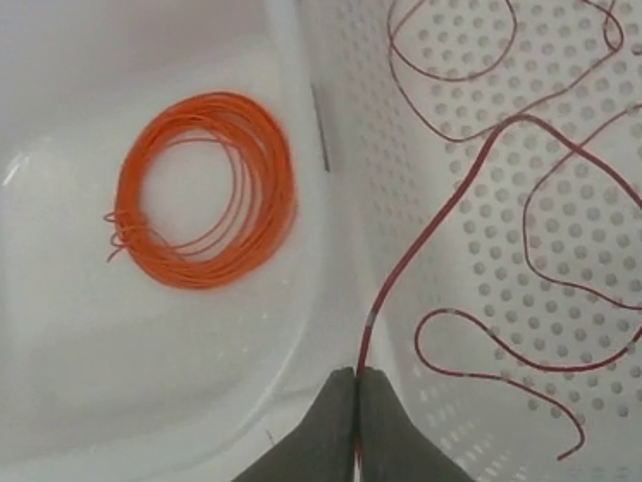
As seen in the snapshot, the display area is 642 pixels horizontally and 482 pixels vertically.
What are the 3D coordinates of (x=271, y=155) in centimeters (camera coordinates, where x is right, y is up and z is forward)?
(-3.1, 5.4, 44.0)

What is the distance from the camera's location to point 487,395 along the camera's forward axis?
346mm

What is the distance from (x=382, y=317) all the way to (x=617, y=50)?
7.88 inches

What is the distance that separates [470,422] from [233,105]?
25.9 centimetres

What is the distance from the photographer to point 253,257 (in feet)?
1.406

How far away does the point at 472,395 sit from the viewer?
1.130ft

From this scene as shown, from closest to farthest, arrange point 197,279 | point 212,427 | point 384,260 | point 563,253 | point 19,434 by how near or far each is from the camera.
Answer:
1. point 212,427
2. point 384,260
3. point 563,253
4. point 197,279
5. point 19,434

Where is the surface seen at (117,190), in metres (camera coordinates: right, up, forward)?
(-0.140, 0.035, 0.481)

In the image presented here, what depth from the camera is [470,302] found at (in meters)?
0.361

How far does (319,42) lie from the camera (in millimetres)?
331

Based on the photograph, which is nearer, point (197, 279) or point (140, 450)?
point (140, 450)

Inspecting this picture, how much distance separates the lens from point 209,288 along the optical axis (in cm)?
43.8

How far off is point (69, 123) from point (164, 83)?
8.2 cm

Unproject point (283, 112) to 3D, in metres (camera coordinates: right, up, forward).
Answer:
(-0.023, 0.083, 0.449)

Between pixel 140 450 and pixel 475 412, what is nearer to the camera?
pixel 140 450

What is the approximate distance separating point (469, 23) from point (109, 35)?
223 millimetres

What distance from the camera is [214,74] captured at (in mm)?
477

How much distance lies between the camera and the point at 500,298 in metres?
0.357

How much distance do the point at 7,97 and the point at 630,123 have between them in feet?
1.310

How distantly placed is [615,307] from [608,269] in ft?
0.066

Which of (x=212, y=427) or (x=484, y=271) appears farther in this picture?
(x=484, y=271)

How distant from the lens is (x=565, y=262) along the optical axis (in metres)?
0.349

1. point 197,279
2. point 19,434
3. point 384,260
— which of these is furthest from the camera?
point 19,434
